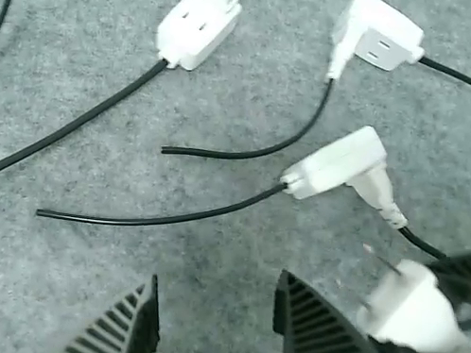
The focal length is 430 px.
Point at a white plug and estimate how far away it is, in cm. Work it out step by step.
Location: (200, 22)
Edge pixels: (177, 3), (219, 43)
Size in the image = √((219 - 177)² + (43 - 3)²) = 58 px
Physical size ≈ 2.8 cm
Depth = focal length × physical size / size in the image = 430 × 2.8 / 58 = 20.8 cm
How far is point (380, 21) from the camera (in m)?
0.23
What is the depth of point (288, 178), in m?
0.21
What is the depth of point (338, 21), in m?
0.24
